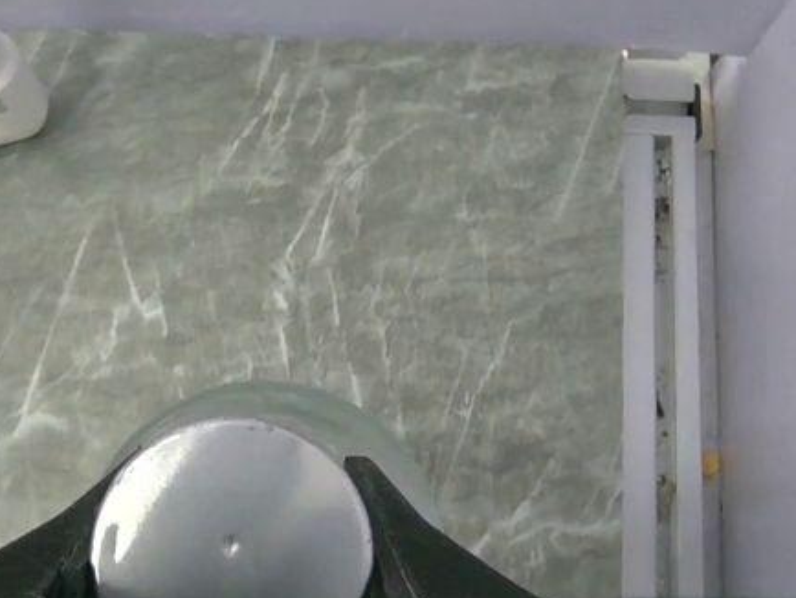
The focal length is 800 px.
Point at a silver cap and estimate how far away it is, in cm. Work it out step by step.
Position in the image: (232, 556)
Edges: (92, 561), (371, 561)
Size in the image = 371 − 92 = 279 px
Real size ≈ 3.4 cm
Depth = focal length × real size ÷ size in the image = 800 × 3.4 ÷ 279 = 9.7 cm
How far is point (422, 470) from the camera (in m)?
0.33
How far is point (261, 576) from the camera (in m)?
0.10
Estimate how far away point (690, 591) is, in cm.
32.8
